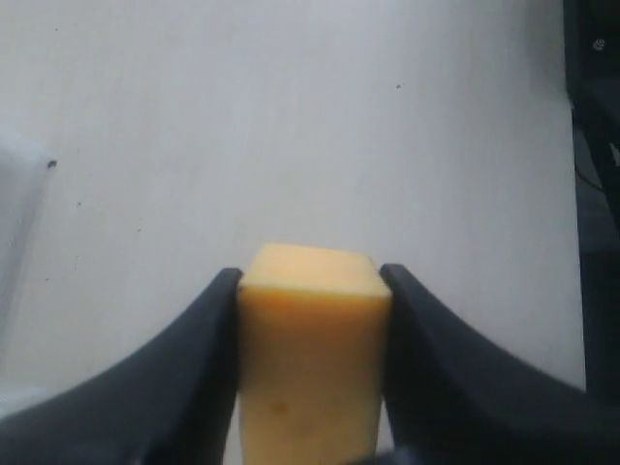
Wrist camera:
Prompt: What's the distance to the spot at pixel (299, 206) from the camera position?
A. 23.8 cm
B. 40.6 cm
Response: B

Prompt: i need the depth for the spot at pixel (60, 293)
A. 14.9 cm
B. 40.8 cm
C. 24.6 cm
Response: B

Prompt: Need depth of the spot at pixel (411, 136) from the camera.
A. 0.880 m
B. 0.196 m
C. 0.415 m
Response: C

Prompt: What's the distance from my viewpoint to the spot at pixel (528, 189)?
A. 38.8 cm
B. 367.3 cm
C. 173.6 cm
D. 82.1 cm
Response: A

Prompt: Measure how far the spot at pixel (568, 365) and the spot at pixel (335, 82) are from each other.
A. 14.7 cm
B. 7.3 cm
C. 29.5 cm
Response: C

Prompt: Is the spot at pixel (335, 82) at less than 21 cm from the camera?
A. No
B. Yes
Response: A

